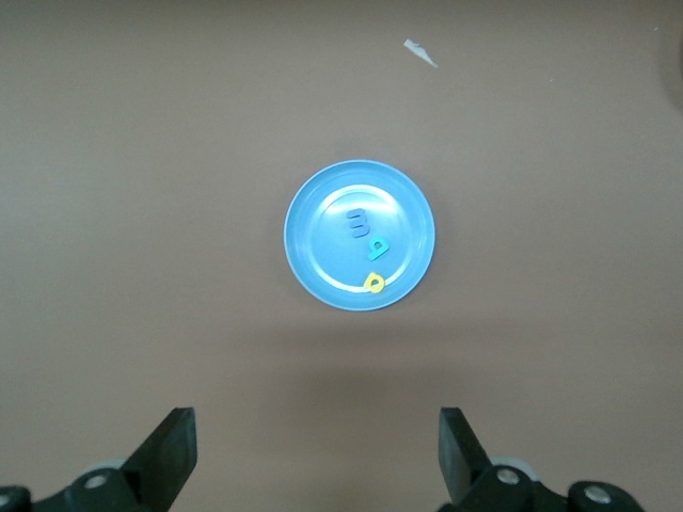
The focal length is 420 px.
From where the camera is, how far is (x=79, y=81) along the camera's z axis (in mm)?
579

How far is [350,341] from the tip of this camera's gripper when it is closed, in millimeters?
411

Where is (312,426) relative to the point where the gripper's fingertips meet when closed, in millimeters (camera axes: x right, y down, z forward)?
(-36, 171, 418)

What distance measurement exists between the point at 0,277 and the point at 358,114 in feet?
1.887

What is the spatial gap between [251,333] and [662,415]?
0.564 metres

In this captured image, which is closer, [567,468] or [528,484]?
[528,484]

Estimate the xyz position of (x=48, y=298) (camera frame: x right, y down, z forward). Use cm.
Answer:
(-43.7, 5.5, 60.4)

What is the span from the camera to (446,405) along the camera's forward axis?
1.859 ft

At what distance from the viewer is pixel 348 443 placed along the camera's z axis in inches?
22.80

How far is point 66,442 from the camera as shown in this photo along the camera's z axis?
615 mm

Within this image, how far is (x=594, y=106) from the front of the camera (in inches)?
20.79

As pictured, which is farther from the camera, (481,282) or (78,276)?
(78,276)

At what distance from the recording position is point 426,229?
0.542 metres

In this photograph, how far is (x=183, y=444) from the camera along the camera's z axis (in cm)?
13.9

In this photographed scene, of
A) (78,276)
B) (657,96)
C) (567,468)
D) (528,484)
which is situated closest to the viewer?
(528,484)

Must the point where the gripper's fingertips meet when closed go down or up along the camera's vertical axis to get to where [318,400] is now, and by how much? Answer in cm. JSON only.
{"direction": "down", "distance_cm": 13.4}

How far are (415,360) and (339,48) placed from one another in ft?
1.419

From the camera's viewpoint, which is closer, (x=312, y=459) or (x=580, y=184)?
(x=580, y=184)

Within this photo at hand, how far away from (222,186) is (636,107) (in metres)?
0.553

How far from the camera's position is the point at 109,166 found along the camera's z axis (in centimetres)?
58.4

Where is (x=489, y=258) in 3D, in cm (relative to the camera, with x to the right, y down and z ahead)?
(19.3, -0.3, 55.2)

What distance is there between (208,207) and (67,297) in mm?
252

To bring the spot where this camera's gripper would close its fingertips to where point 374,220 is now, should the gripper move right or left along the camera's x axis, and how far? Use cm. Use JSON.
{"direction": "right", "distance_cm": 4.9}

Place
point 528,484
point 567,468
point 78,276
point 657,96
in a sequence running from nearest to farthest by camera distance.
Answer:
point 528,484
point 657,96
point 567,468
point 78,276

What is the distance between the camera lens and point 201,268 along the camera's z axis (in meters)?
0.582

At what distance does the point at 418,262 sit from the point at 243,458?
1.230 feet

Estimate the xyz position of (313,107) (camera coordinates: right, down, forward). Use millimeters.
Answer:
(-43, -207, 557)
